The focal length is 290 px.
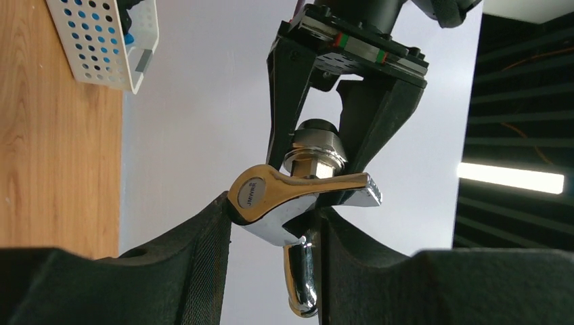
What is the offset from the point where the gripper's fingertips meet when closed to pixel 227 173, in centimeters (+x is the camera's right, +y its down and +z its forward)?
(-13.5, 1.2, 57.6)

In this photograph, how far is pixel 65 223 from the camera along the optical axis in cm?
42.9

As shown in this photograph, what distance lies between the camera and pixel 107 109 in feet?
1.848

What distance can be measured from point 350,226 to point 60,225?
47.4 centimetres

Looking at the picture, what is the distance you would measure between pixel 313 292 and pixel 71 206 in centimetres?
45.4

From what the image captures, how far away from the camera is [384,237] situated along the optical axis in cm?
83.6

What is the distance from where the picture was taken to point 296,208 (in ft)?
0.415

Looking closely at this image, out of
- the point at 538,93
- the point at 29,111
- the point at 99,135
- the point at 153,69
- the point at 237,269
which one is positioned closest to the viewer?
the point at 29,111

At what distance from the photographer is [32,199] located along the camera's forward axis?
13.78 inches

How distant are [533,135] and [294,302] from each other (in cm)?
235.0

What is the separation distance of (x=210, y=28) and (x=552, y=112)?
2088mm

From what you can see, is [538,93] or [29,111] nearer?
[29,111]

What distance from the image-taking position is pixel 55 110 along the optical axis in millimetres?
387

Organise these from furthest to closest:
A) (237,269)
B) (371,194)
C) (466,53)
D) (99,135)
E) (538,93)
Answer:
(538,93) → (466,53) → (237,269) → (99,135) → (371,194)

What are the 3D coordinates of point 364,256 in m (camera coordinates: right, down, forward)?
(0.019, 0.023, 0.069)

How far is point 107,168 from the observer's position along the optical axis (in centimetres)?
57.9

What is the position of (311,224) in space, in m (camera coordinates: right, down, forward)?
(0.013, 0.030, 0.138)

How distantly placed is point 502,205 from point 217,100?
7.250 ft

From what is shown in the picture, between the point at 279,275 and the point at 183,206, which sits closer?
the point at 183,206

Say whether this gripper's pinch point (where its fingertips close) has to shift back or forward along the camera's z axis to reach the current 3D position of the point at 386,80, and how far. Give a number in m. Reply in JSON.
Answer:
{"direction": "forward", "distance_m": 0.023}

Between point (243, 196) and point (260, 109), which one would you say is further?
point (260, 109)

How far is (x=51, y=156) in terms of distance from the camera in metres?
0.383

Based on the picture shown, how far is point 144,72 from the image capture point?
1.637ft

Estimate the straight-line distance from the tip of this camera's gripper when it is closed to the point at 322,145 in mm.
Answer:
43

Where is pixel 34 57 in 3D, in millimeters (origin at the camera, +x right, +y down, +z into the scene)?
(-294, -122, 340)

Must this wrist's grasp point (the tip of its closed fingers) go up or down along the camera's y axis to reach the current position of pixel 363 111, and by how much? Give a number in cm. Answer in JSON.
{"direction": "up", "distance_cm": 5.0}

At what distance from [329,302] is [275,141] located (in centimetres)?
9.3
